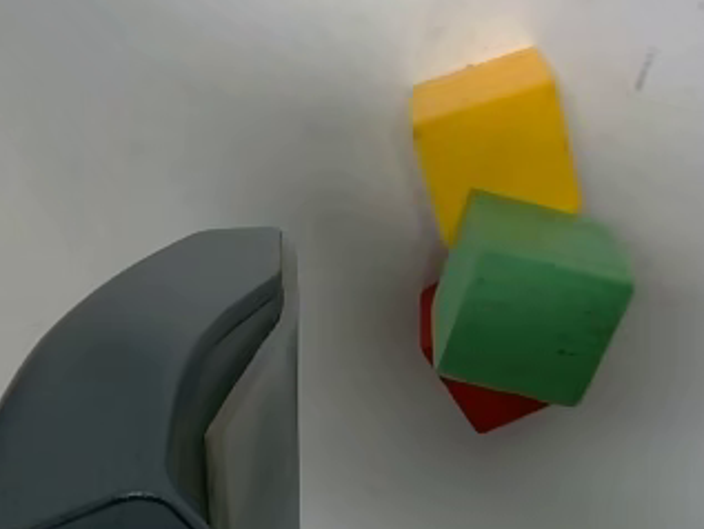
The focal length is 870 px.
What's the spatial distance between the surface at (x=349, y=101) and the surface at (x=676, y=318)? 5.4 in
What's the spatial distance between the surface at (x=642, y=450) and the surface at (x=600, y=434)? 0.7 in
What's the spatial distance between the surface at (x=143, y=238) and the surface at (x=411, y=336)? 4.1 in
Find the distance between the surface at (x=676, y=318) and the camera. 12.3 in
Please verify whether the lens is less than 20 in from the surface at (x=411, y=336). Yes
